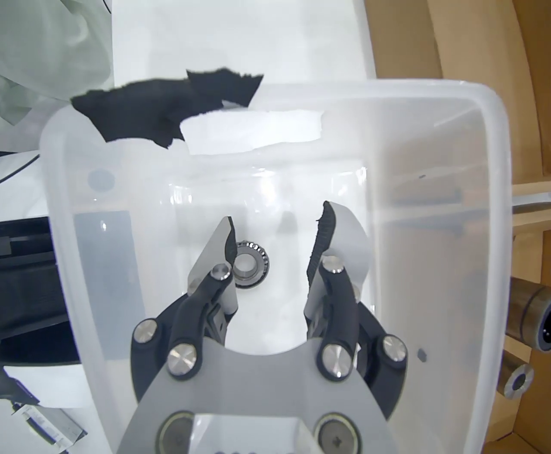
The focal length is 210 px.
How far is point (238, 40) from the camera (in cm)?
16.6
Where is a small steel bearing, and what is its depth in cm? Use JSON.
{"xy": [249, 269], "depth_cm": 16.8}
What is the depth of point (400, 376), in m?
0.060
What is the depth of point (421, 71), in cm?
11.9
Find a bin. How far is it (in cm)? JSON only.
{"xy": [429, 257], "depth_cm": 12.7}
